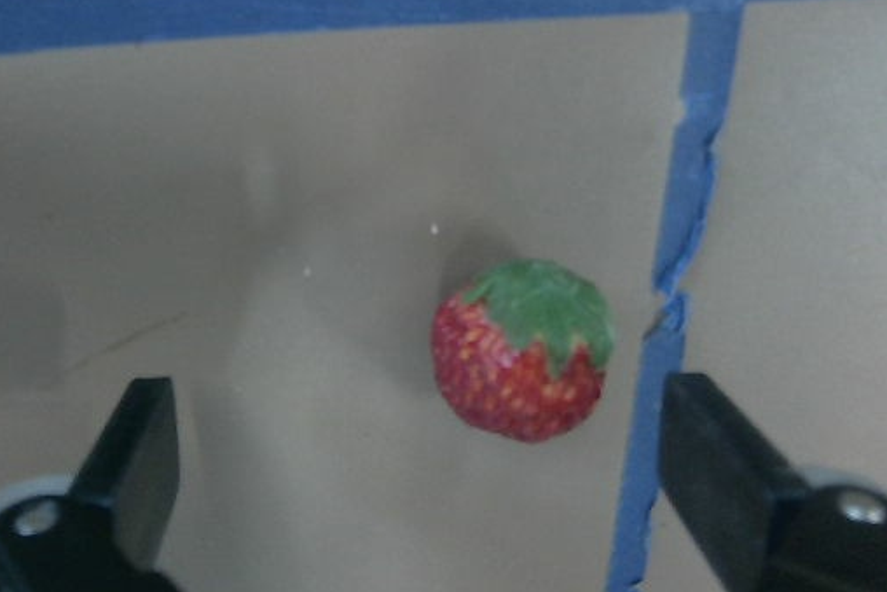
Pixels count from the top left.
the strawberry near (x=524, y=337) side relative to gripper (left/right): Right
